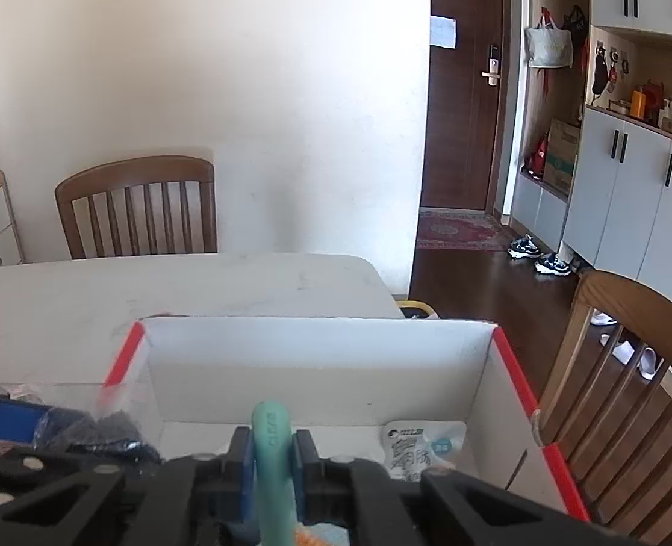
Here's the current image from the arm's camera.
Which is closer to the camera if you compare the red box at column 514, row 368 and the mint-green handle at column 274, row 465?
The mint-green handle.
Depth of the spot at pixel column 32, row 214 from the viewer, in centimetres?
118.0 cm.
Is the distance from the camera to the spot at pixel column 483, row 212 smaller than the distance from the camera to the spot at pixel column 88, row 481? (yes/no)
No.
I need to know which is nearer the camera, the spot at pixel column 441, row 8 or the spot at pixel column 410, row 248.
The spot at pixel column 410, row 248.
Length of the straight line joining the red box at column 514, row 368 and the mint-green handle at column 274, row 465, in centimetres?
22.7 cm.
